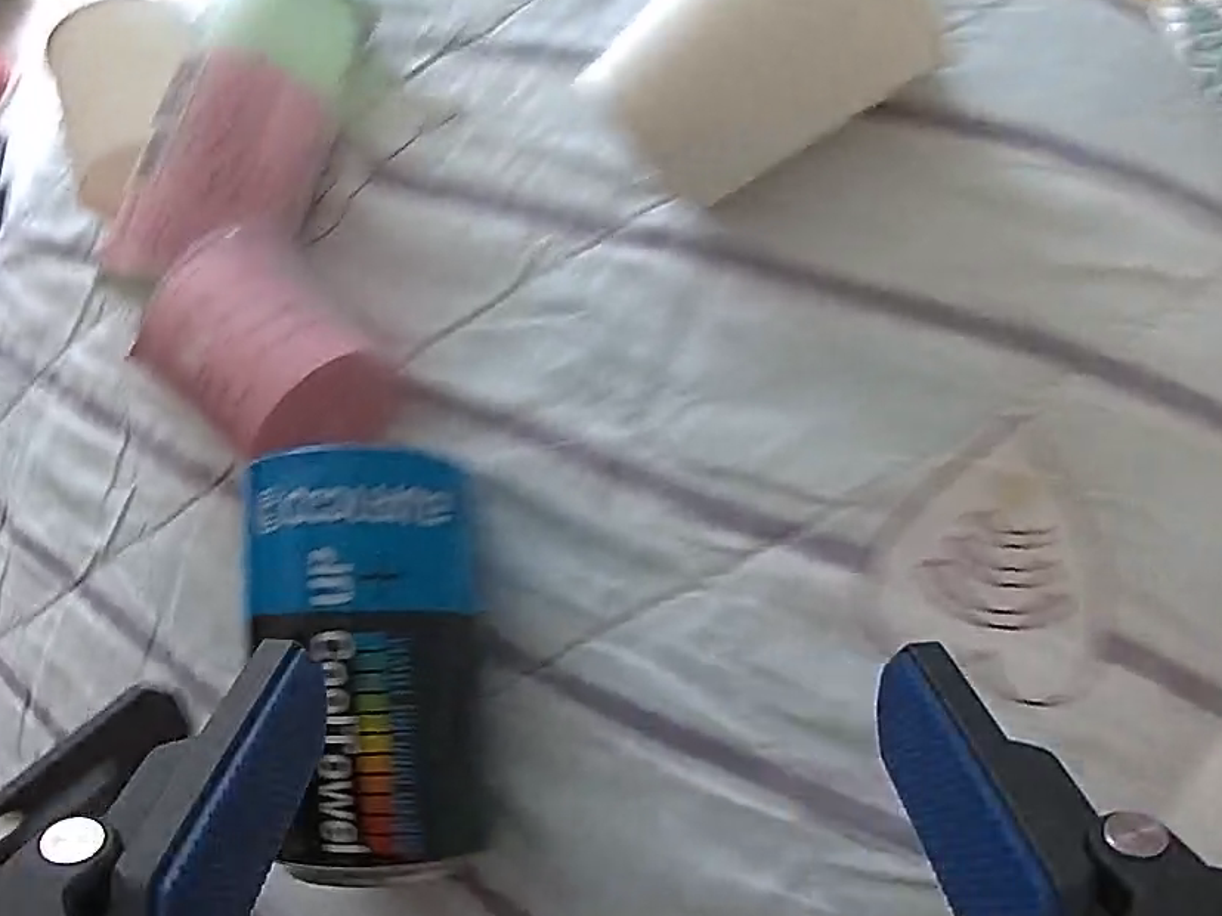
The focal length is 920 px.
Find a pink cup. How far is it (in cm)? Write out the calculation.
Pixel: (240, 334)
Opposite edges: (210, 422), (324, 301)
Size in pixels = √((324 - 210)² + (422 - 301)²) = 166 px
True size ≈ 5.0 cm
Distance from the camera = focal length × true size / size in pixels = 920 × 5.0 / 166 = 27.7 cm
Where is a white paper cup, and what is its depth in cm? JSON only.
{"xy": [798, 21], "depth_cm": 21.2}
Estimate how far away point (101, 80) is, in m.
0.325
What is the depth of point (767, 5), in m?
0.213
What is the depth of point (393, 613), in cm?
21.7
